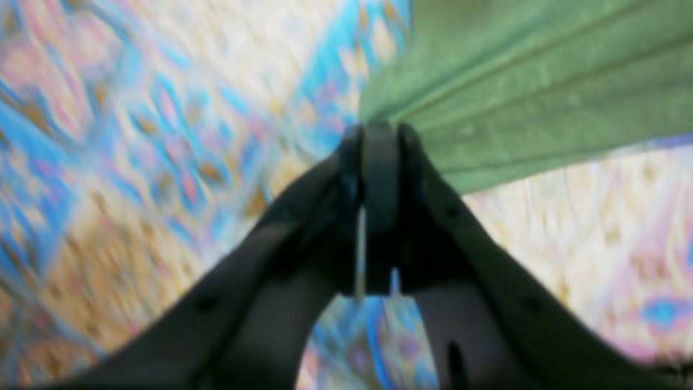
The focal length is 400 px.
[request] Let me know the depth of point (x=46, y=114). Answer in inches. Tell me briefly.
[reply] The camera sees point (x=46, y=114) at a depth of 9.8 inches.
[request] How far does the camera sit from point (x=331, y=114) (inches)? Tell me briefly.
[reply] Along the camera's viewing axis, point (x=331, y=114) is 8.1 inches out.
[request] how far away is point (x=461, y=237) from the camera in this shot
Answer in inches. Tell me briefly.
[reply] Looking through the camera, point (x=461, y=237) is about 3.0 inches away.
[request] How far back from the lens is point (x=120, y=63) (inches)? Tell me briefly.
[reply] From the viewpoint of this photo, point (x=120, y=63) is 9.1 inches away.
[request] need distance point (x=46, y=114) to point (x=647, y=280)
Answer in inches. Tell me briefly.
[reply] The actual distance between point (x=46, y=114) and point (x=647, y=280) is close to 13.4 inches.
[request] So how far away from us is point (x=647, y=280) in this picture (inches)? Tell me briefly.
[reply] Point (x=647, y=280) appears at a camera distance of 7.1 inches.
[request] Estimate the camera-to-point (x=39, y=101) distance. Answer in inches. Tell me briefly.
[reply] Point (x=39, y=101) sits 9.8 inches from the camera.
